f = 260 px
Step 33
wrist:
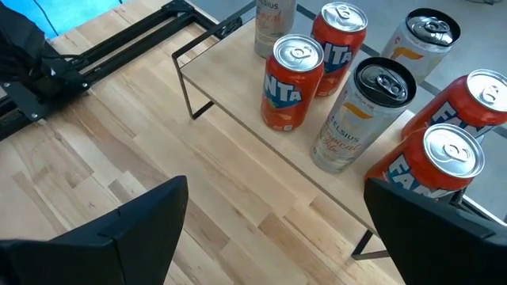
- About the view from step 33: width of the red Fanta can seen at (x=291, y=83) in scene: 63 mm.
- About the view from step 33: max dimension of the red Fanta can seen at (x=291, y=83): 125 mm.
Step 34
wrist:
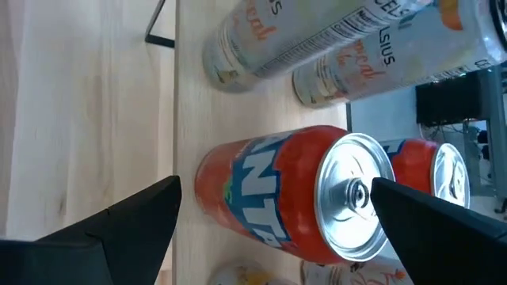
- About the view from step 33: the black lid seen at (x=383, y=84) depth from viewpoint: 218 mm.
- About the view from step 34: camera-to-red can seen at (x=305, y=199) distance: 101 mm.
